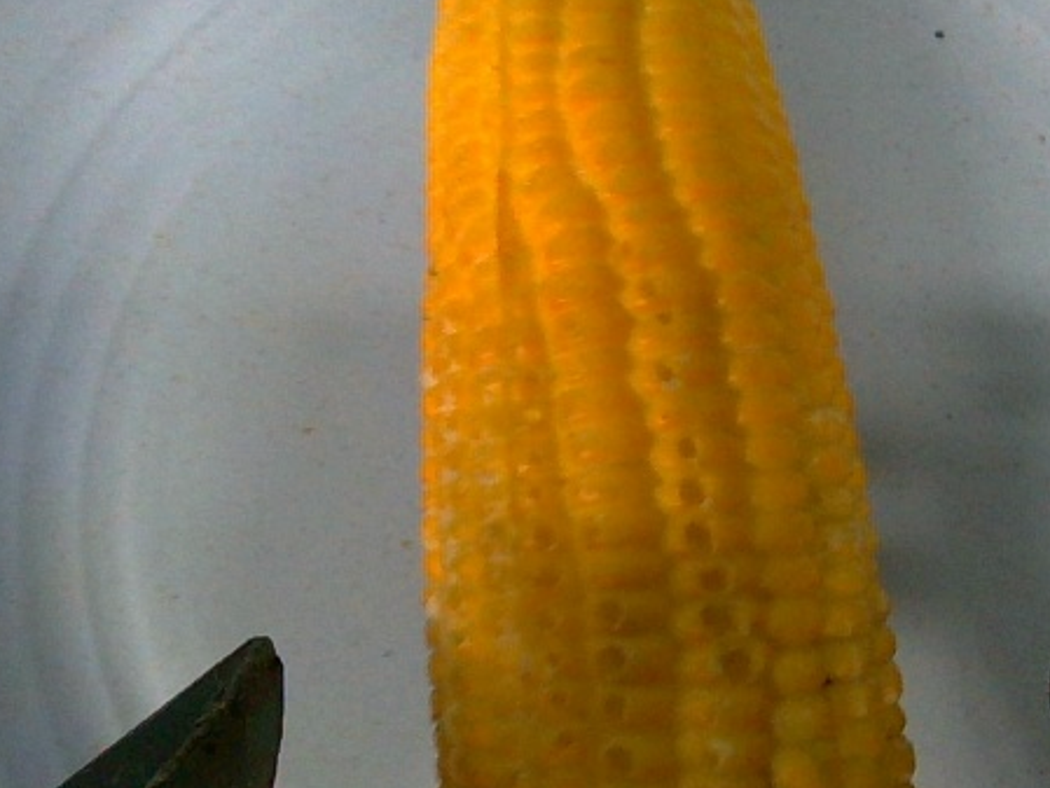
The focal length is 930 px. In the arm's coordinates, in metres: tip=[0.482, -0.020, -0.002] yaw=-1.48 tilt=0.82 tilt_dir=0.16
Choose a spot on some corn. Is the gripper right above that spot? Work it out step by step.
Corn: at (646, 461)
Going straight down, the gripper lands at: (660, 659)
Gap right in the picture ≈ -0.001 m
Gap up in the picture ≈ 0.014 m
Picture right, in the arm's axes = (cos(yaw), sin(yaw)) = (cos(-1.48), sin(-1.48)) = (0.091, -0.996)
Picture up, in the arm's axes = (-sin(yaw), cos(yaw)) = (0.996, 0.091)
Move = gap right · picture right + gap up · picture up = -0.001 · (0.091, -0.996) + 0.014 · (0.996, 0.091) = (0.014, 0.002) m
New position = tip + move = (0.482, -0.020) + (0.014, 0.002) = (0.496, -0.018) m
Length of the move = √(0.014² + 0.002²) = 0.014 m
Lined up (within 0.02 m)? 0.014 < 0.02, so yes
